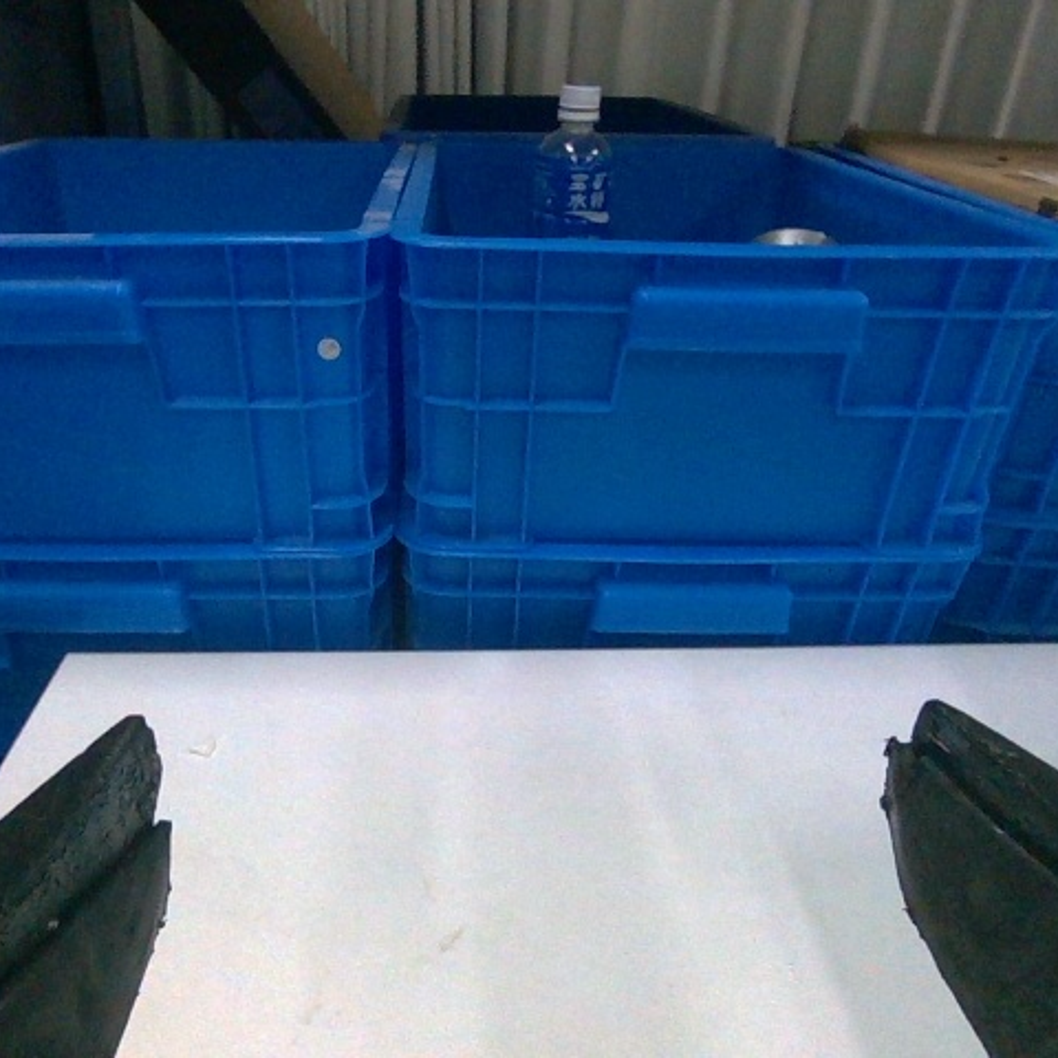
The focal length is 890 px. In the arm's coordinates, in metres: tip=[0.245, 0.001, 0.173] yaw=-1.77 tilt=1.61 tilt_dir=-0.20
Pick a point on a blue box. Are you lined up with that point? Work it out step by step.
Blue box: at (547, 594)
Where the gripper would land if it went straight down: below the image
Error right in the image ≈ 0.041 m
Error up in the image ≈ 0.334 m
Image right, in the arm's axes = (cos(yaw), sin(yaw)) = (cos(-1.77), sin(-1.77)) = (-0.198, -0.980)
Image up, in the arm's axes = (-sin(yaw), cos(yaw)) = (0.980, -0.198)
Move = error right × image right + error up × image up = 0.041 × (-0.198, -0.980) + 0.334 × (0.980, -0.198) = (0.319, -0.106) m
New position = tip + move = (0.245, 0.001) + (0.319, -0.106) = (0.564, -0.105) m
Length of the move = √(0.319² + (-0.106)²) = 0.336 m
Lined up (within 0.02 m)? 0.336 ≥ 0.02, so no
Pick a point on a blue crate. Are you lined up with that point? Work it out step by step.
Blue crate: at (668, 384)
Where the gripper would land if it went straight down: below the image
Error right in the image ≈ 0.093 m
Error up in the image ≈ 0.330 m
Image right, in the arm's axes = (cos(yaw), sin(yaw)) = (cos(-1.77), sin(-1.77)) = (-0.198, -0.980)
Image up, in the arm's axes = (-sin(yaw), cos(yaw)) = (0.980, -0.198)
Move = error right × image right + error up × image up = 0.093 × (-0.198, -0.980) + 0.330 × (0.980, -0.198) = (0.305, -0.156) m
New position = tip + move = (0.245, 0.001) + (0.305, -0.156) = (0.550, -0.155) m
Length of the move = √(0.305² + (-0.156)²) = 0.343 m
Lined up (within 0.02 m)? 0.343 ≥ 0.02, so no
